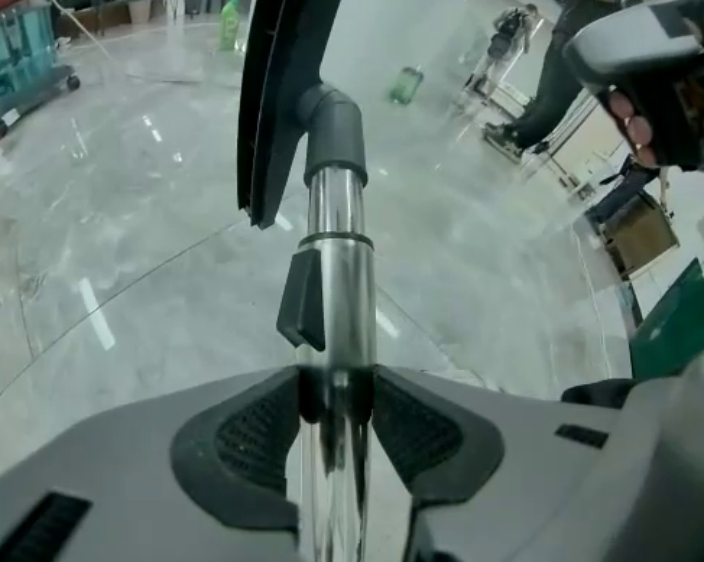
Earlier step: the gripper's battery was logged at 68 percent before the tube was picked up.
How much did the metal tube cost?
The photo can't tell me that.
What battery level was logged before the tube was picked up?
The battery was logged at 68 percent.
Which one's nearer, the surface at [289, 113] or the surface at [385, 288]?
the surface at [289, 113]
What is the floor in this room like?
It is a shiny, pale grey floor that reflects the lights.
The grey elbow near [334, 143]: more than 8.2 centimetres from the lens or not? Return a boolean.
true
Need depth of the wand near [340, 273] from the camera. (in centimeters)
10 centimetres
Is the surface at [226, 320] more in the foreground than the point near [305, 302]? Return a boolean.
false
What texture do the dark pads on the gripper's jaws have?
A bumpy, grid-like texture
